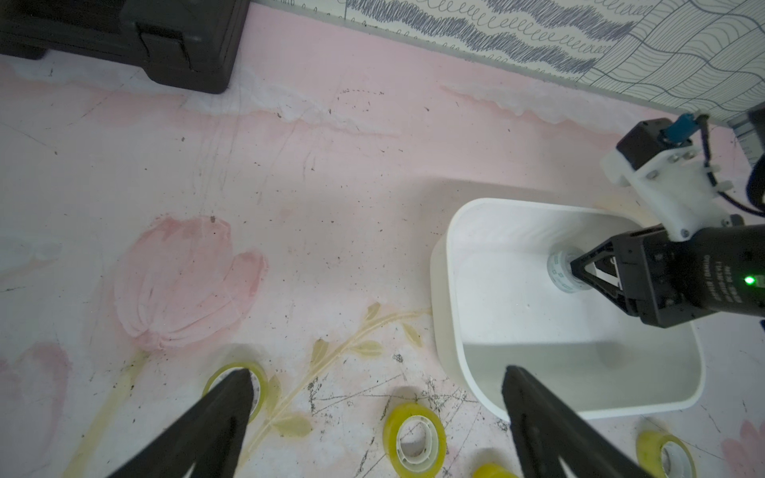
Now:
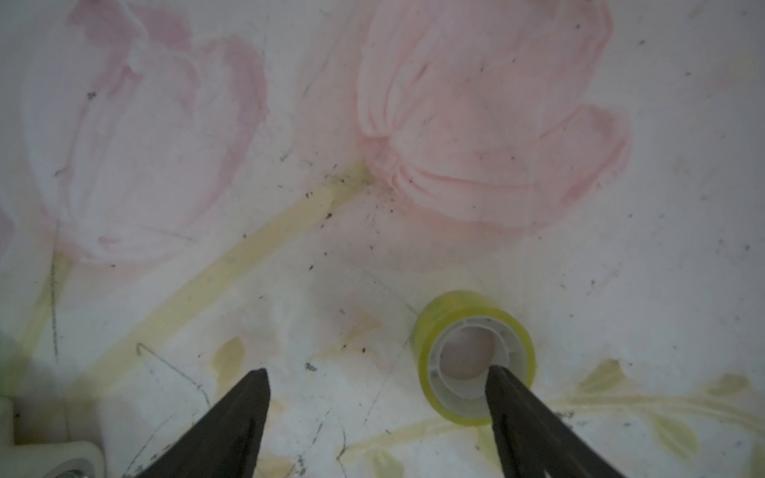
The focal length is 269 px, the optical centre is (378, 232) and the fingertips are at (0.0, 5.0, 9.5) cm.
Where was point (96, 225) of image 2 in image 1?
out of view
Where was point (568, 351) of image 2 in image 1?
[295, 352]
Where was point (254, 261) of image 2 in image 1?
[95, 444]
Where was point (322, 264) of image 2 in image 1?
[140, 414]
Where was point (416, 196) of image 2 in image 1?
[177, 343]
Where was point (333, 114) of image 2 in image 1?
[112, 340]
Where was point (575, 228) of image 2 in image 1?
[263, 302]
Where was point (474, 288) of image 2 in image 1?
[231, 361]
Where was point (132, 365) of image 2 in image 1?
out of view
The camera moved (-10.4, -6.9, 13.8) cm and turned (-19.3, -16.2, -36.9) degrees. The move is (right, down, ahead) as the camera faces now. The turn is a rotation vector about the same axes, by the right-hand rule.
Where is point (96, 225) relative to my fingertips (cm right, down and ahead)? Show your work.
In image 1: out of view, so can't triangulate
Depth ≈ 10.5 cm
Right of the camera = (x - centre x) * depth / focal length = (96 - 378) * 10.5 / 269 = -11.0 cm
Down from the camera = (y - centre y) * depth / focal length = (225 - 232) * 10.5 / 269 = -0.3 cm
From the fingertips = (right, down, depth) - fingertips = (-11.0, -0.3, 10.5) - (0.0, 5.0, 9.5) = (-11.0, -5.3, 1.0) cm
Between the fingers? no
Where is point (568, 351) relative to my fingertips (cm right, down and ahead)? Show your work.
In image 1: (295, 352)
Lens distortion: small
Without the rotation = (295, 352) rotated by (19.3, 16.2, 36.9) degrees = (350, 214)
Disparity in x = 350 - 568 = -218 px
Pixels from centre = 350 - 378 = -28 px
Depth = (focal length * move right - pixels from centre * move ahead) / disparity = (269 * (-10.4) - (-28) * 13.8) / (-218) = (-2797.6 - (-386.4)) / (-218) = -2411.2 / (-218) = 11.1 cm
Right of the camera ≈ 7.9 cm
Down from the camera ≈ 4.6 cm
From the fingertips = (right, down, depth) - fingertips = (7.9, 4.6, 11.1) - (0.0, 5.0, 9.5) = (7.9, -0.4, 1.6) cm
Between the fingers? no
